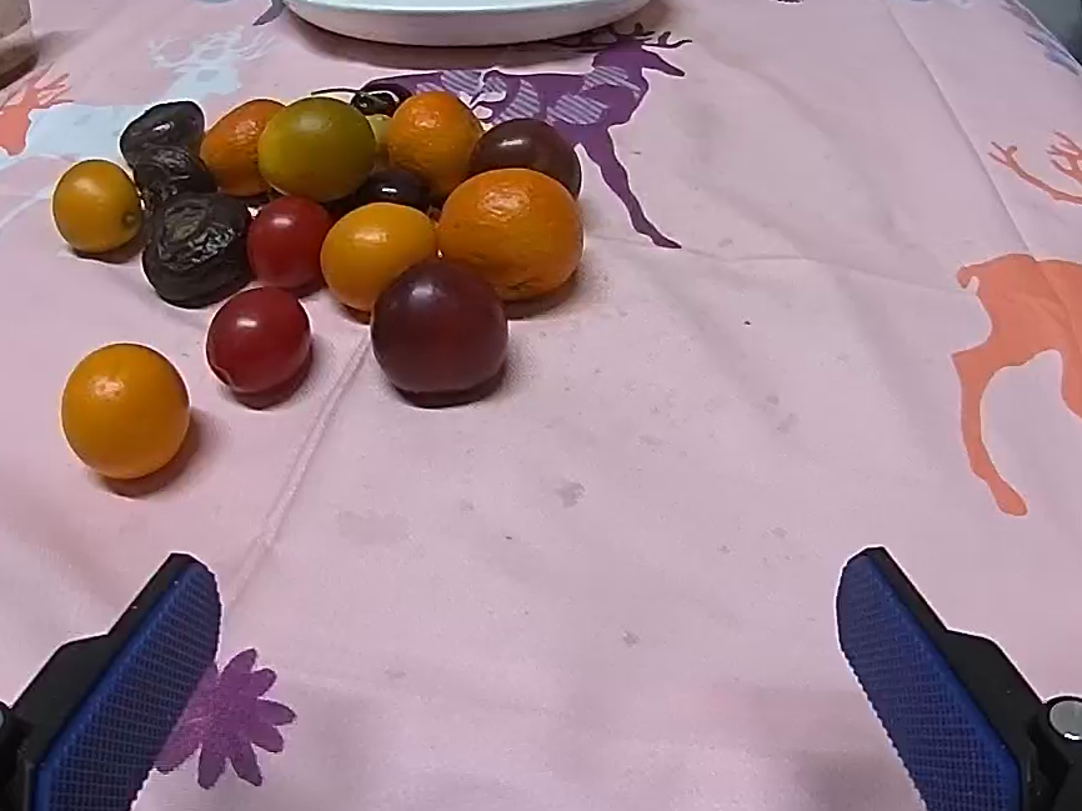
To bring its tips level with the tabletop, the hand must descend five centimetres.
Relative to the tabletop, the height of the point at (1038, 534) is zero centimetres.
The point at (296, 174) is three centimetres above the tabletop.
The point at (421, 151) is two centimetres above the tabletop.
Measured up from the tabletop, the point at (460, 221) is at three centimetres.
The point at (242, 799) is two centimetres above the tabletop.
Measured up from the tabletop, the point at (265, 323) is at two centimetres.
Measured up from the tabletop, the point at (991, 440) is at zero centimetres.
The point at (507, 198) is three centimetres above the tabletop.
